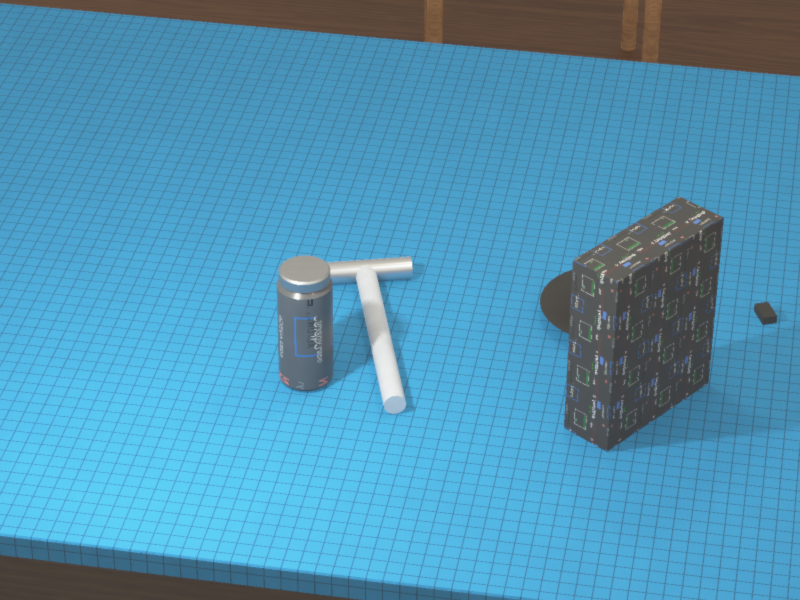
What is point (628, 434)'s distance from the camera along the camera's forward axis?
2.771 meters

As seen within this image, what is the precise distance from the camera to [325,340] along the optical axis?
280.7 cm

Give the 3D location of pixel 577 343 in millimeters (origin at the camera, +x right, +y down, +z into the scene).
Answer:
(190, 46, 2713)

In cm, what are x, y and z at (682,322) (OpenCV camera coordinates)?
(30.7, 2.4, 275.9)

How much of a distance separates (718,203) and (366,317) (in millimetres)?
519

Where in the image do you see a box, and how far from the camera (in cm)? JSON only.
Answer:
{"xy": [642, 322], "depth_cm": 269.6}

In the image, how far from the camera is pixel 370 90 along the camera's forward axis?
3.403 metres

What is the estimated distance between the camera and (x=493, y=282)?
119.06 inches

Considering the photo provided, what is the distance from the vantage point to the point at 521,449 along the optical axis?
275.6 cm

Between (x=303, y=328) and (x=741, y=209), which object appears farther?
(x=741, y=209)

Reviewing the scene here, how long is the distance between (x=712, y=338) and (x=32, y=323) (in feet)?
2.571

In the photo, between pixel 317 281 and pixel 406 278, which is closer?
pixel 317 281

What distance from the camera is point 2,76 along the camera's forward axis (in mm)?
3428

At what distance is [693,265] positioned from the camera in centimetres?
272.7

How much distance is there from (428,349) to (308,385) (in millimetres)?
161

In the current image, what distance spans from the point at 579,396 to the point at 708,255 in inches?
8.12

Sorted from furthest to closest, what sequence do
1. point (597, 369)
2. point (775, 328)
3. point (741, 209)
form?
1. point (741, 209)
2. point (775, 328)
3. point (597, 369)

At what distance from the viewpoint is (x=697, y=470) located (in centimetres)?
272.8

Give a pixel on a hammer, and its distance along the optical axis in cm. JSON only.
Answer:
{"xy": [377, 317], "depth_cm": 291.7}
